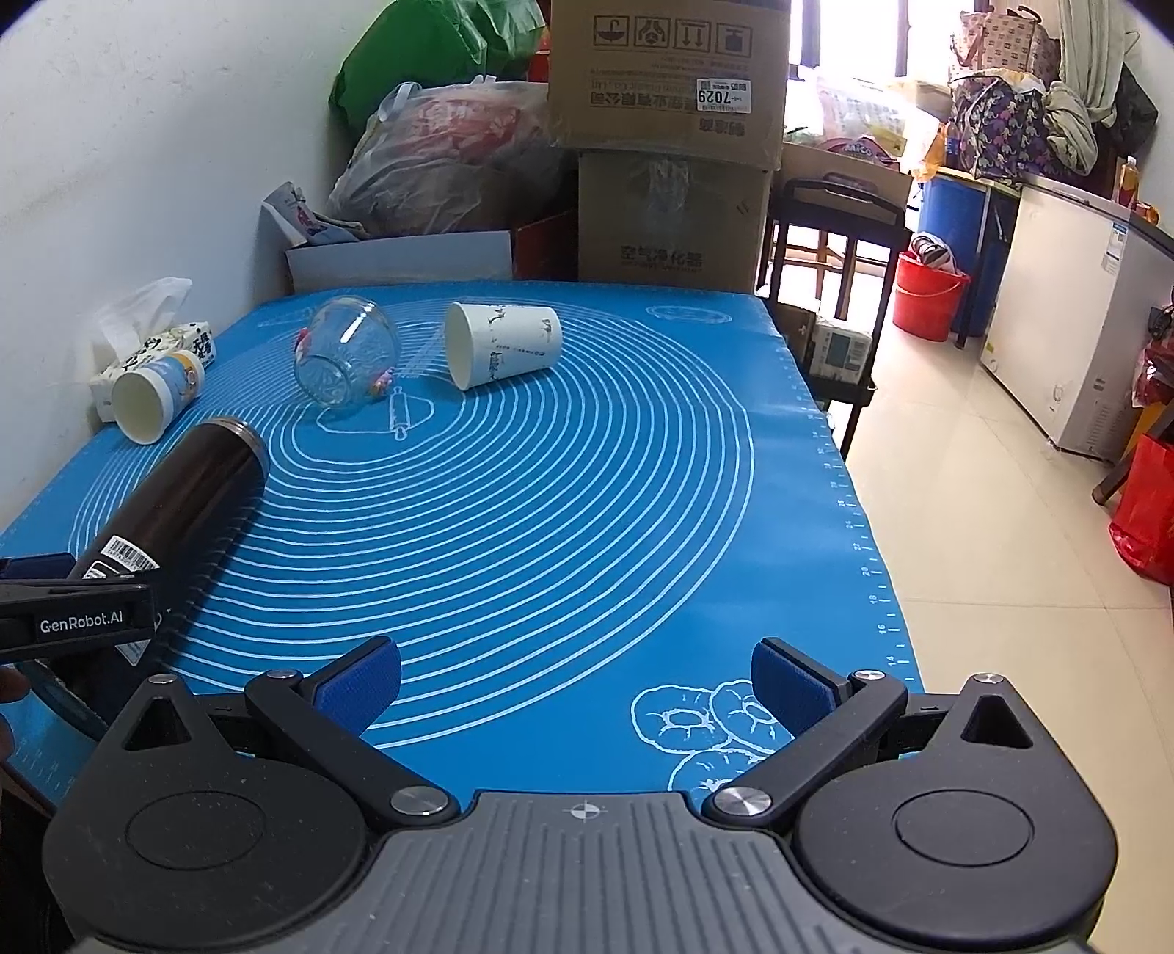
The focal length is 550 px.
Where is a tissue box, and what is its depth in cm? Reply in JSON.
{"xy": [193, 336], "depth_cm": 44.3}
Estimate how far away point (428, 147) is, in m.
0.603
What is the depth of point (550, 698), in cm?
21.0
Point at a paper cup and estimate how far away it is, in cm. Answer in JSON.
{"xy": [491, 343], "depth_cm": 37.5}
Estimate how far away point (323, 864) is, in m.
0.043
